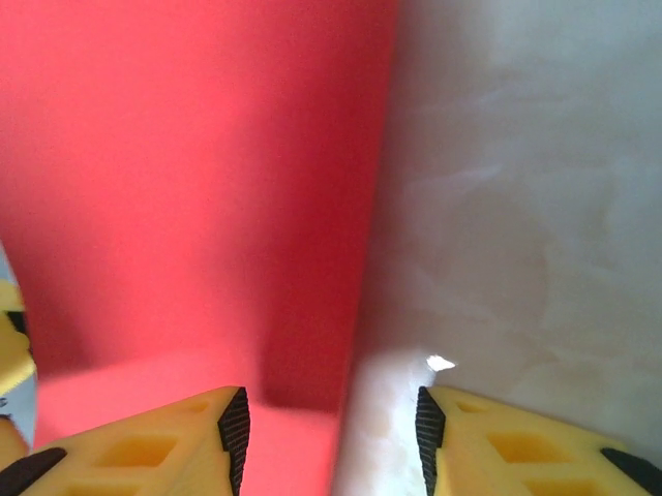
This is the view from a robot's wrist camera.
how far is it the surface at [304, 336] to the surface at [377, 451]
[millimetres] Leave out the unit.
38

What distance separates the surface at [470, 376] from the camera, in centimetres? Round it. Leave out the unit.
9

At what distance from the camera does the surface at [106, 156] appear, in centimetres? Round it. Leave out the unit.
12

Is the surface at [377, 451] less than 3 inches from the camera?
no

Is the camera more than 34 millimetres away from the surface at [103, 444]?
yes

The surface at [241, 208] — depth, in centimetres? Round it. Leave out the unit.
10

